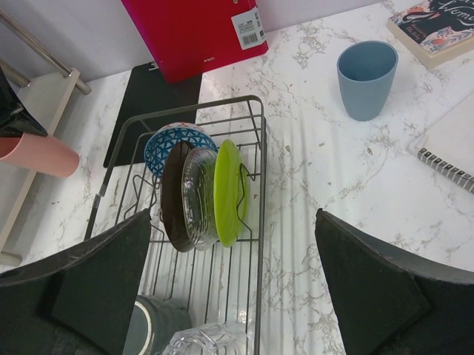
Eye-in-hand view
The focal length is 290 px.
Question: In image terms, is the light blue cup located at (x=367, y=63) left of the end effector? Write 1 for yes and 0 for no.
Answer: 0

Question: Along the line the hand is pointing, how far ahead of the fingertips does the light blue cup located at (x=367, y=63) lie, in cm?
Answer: Around 32.7 cm to go.

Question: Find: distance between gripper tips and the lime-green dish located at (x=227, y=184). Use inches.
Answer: Approximately 8.1 in.

